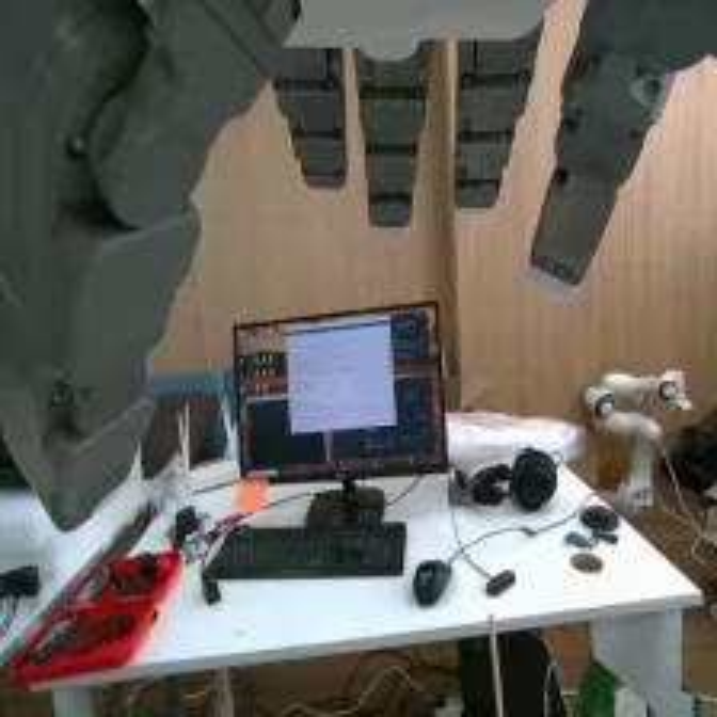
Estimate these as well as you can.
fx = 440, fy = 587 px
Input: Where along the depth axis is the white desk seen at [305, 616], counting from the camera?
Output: Approximately 812 mm.
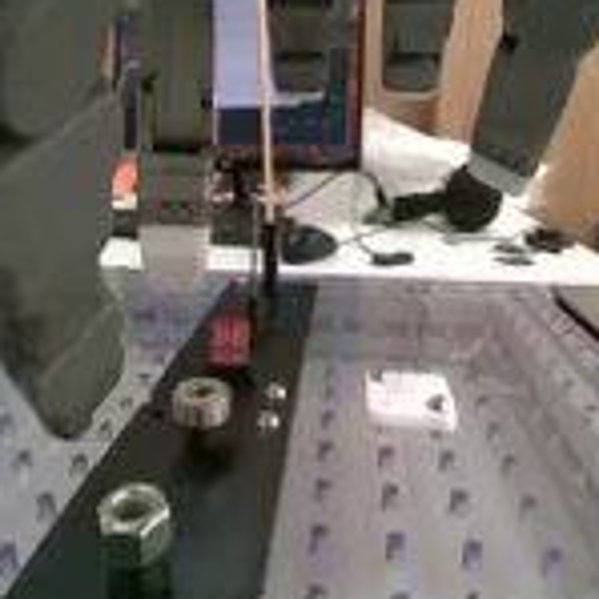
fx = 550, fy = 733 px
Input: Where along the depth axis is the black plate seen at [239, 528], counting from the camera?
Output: Approximately 177 mm.
